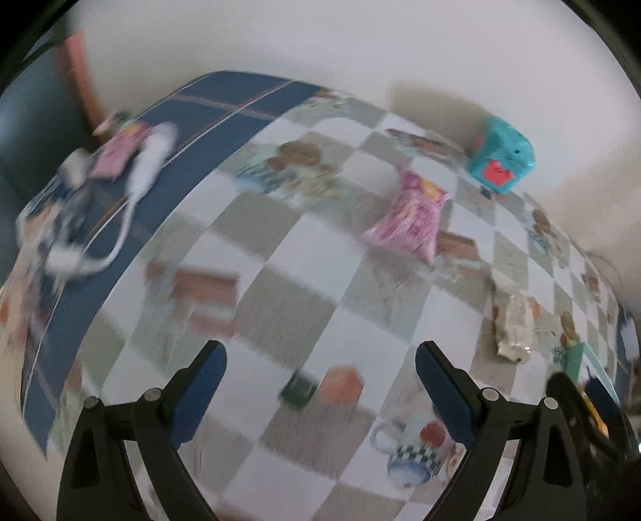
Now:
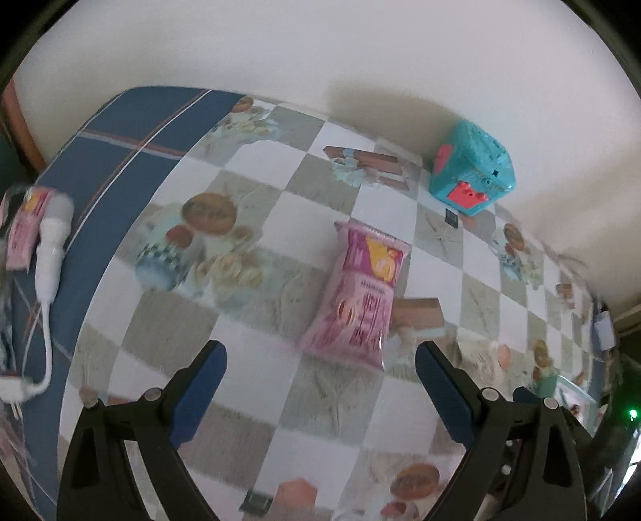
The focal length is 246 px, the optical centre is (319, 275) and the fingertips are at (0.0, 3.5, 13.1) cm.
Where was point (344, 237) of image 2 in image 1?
[403, 173]
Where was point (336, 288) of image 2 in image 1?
[397, 199]
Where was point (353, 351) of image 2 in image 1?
[409, 243]
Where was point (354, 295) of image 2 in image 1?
[412, 202]
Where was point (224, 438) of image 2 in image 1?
[285, 312]
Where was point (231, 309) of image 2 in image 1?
[314, 211]
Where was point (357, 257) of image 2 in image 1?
[414, 181]
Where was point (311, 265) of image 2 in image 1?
[377, 195]
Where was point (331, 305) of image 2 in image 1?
[393, 208]
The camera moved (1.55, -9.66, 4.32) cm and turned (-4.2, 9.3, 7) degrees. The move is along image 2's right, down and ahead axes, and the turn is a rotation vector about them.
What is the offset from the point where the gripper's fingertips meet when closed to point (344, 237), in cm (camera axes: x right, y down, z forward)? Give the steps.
Match in image 1: (403, 173)
Lens distortion: too large to triangulate
Estimated depth ~ 17.8 cm
Right of the camera = (x - centre x) * depth / focal length = (344 - 319) * 17.8 / 246 = 1.8 cm
Down from the camera = (y - centre y) * depth / focal length = (237 - 275) * 17.8 / 246 = -2.7 cm
From the fingertips = (right, down, depth) - fingertips = (1.8, -2.7, 17.8) - (0.0, 3.5, 13.1) = (1.8, -6.2, 4.7) cm
Between the fingers? no
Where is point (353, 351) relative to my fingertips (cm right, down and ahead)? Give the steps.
Match in image 1: (409, 243)
Lens distortion: small
With the camera's turn undone = (409, 243) rotated by (4.2, -9.3, -7) degrees = (361, 218)
Shift in y = 218 - 351 = -133 px
Pixels from centre = 218 - 275 = -57 px
Depth = (focal length * move down - pixels from centre * move ahead) / shift = (246 * (-9.66) - (-57) * 4.32) / (-133) = (-2376.36 - (-246.24)) / (-133) = -2130.12 / (-133) = 16.0 cm
Right of the camera ~ 2.3 cm
Down from the camera ~ 5.1 cm
From the fingertips = (right, down, depth) - fingertips = (2.3, 5.1, 16.0) - (0.0, 3.5, 13.1) = (2.3, 1.6, 2.9) cm
Between the fingers? no
